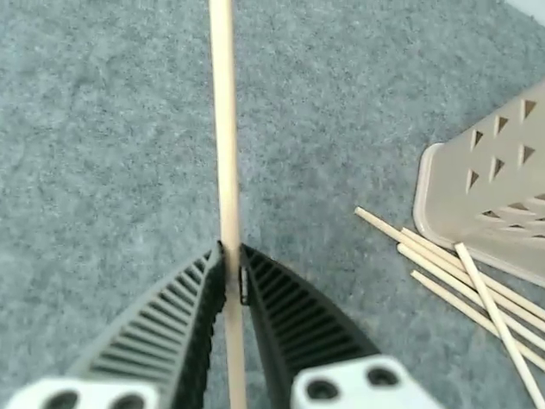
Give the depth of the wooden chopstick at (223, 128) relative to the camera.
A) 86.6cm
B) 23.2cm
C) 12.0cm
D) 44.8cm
C)
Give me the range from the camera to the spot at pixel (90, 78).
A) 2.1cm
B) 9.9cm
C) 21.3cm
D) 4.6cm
C)
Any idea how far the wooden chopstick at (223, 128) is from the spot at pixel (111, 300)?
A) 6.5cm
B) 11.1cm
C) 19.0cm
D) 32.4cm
B)
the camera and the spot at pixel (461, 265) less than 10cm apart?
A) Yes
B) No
B)
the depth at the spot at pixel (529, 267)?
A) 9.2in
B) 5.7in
A)
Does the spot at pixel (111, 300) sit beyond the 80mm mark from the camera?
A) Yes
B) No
A)
